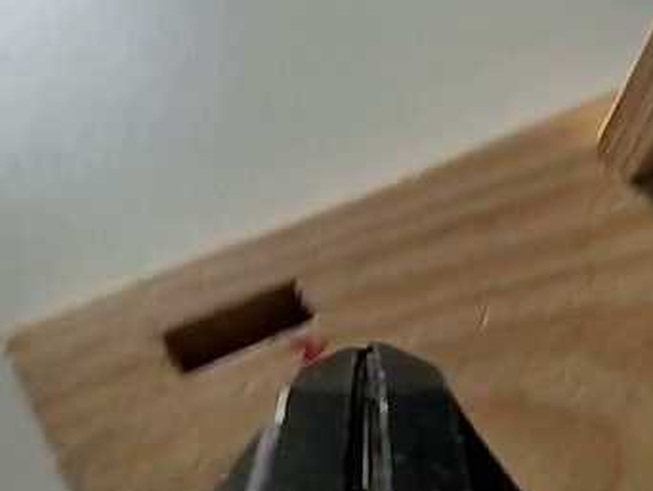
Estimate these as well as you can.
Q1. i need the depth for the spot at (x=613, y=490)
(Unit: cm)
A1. Maybe 11.6cm.

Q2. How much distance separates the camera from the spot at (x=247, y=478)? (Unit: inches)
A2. Approximately 2.5in.

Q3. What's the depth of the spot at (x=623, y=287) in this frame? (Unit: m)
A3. Roughly 0.144m.

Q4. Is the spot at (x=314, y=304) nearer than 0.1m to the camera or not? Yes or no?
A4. no

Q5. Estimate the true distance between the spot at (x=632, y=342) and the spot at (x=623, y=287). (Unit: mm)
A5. Close to 16mm.

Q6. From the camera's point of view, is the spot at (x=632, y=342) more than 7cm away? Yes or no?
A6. yes

